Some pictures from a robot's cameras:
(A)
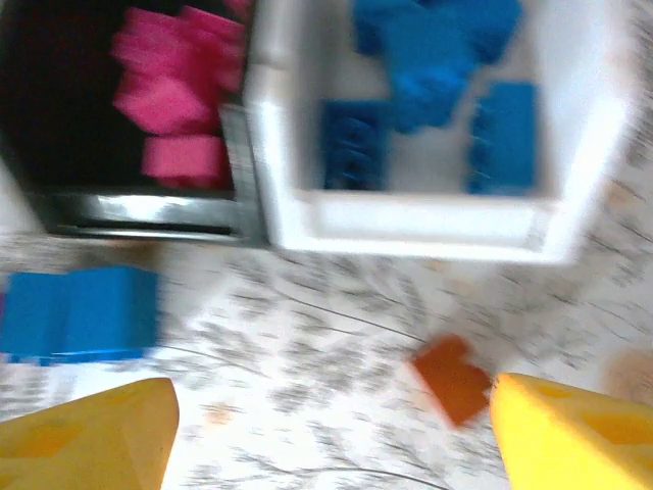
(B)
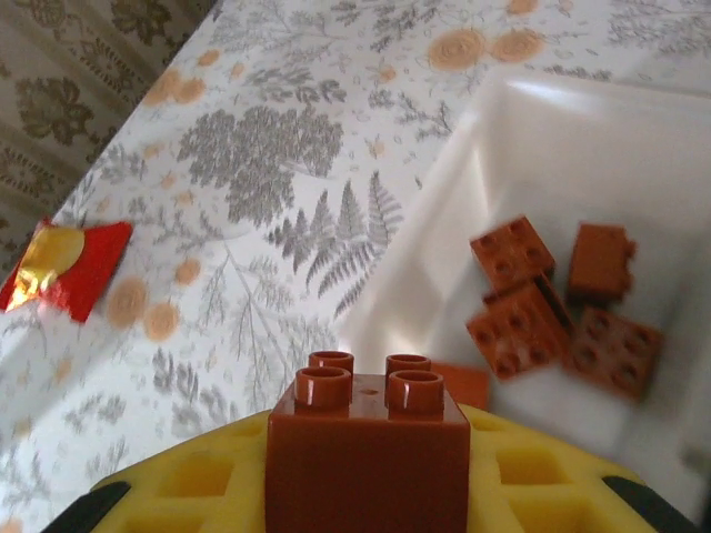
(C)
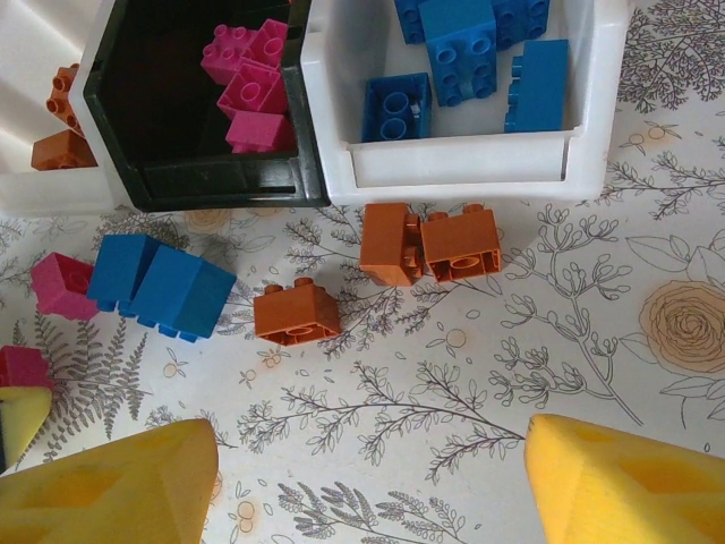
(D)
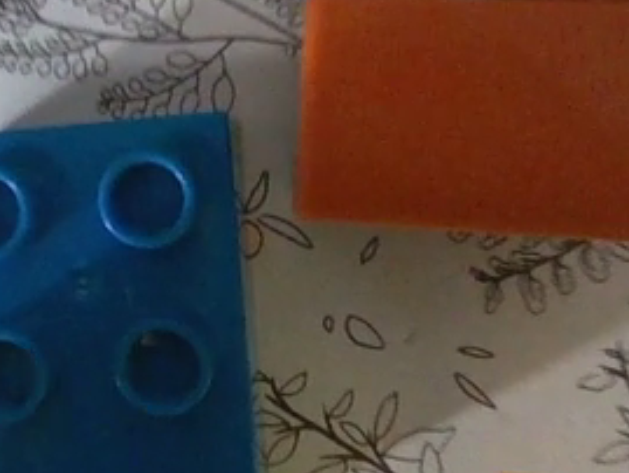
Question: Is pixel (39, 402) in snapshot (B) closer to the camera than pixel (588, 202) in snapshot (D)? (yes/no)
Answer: No.

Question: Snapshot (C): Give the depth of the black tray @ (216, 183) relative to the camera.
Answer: 23 centimetres.

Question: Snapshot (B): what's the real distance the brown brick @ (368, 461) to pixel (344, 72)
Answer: 33 centimetres.

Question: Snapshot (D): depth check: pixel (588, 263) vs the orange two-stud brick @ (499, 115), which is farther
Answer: Pixel (588, 263).

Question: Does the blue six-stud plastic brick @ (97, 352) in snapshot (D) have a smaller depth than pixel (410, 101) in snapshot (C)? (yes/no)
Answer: Yes.

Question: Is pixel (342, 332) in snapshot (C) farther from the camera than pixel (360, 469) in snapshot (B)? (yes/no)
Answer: Yes.

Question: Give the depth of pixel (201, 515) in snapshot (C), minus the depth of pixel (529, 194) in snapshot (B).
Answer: -16 centimetres.

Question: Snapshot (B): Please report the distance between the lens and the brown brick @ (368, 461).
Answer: 6 centimetres.

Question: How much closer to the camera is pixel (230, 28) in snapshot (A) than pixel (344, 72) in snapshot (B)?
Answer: 13 centimetres.

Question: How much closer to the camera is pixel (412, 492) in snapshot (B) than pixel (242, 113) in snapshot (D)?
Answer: 4 centimetres.

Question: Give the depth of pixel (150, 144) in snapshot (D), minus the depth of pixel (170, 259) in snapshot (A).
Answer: -13 centimetres.

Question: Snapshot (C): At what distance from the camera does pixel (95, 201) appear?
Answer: 26 centimetres.

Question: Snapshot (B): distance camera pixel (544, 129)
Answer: 20 centimetres.

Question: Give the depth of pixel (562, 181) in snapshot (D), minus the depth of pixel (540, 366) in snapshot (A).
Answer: -10 centimetres.

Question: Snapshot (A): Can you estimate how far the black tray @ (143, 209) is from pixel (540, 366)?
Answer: 19 centimetres.

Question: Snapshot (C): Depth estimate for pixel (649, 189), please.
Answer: 20 centimetres.

